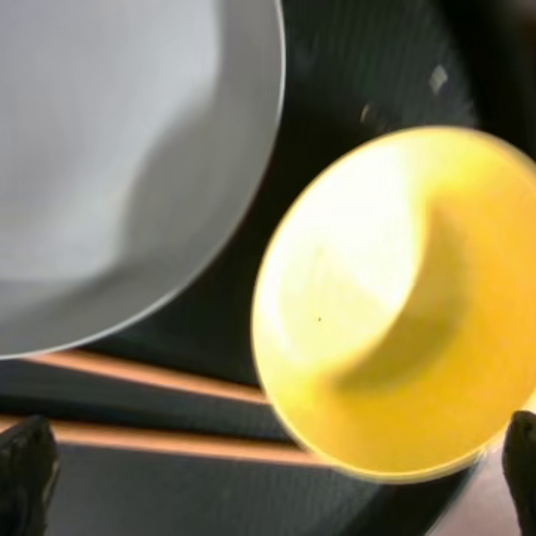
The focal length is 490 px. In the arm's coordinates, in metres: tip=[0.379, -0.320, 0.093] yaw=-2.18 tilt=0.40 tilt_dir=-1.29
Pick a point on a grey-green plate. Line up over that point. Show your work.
Grey-green plate: at (2, 149)
Spot straight below the gripper: (216, 318)
Gap right in the image ≈ -0.070 m
Gap up in the image ≈ 0.062 m
Image right, in the arm's axes = (cos(yaw), sin(yaw)) = (cos(-2.18), sin(-2.18)) = (-0.572, -0.820)
Image up, in the arm's axes = (-sin(yaw), cos(yaw)) = (0.820, -0.572)
Move = gap right * image right + gap up * image up = -0.070 * (-0.572, -0.820) + 0.062 * (0.820, -0.572) = (0.091, 0.022) m
Target = tip + move = (0.379, -0.320) + (0.091, 0.022) = (0.470, -0.298) m
Distance to move = sqrt(0.091^2 + 0.022^2) = 0.094 m
Lined up to begin with (within 0.02 m)? 0.094 >= 0.02, so no
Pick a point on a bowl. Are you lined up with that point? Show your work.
Bowl: at (417, 300)
Spot straight below the gripper: (216, 318)
Gap right in the image ≈ 0.084 m
Gap up in the image ≈ 0.005 m
Image right, in the arm's axes = (cos(yaw), sin(yaw)) = (cos(-2.18), sin(-2.18)) = (-0.572, -0.820)
Image up, in the arm's axes = (-sin(yaw), cos(yaw)) = (0.820, -0.572)
Move = gap right * image right + gap up * image up = 0.084 * (-0.572, -0.820) + 0.005 * (0.820, -0.572) = (-0.044, -0.072) m
Target = tip + move = (0.379, -0.320) + (-0.044, -0.072) = (0.335, -0.392) m
Distance to move = sqrt((-0.044)^2 + (-0.072)^2) = 0.084 m
Lined up (within 0.02 m)? 0.084 >= 0.02, so no
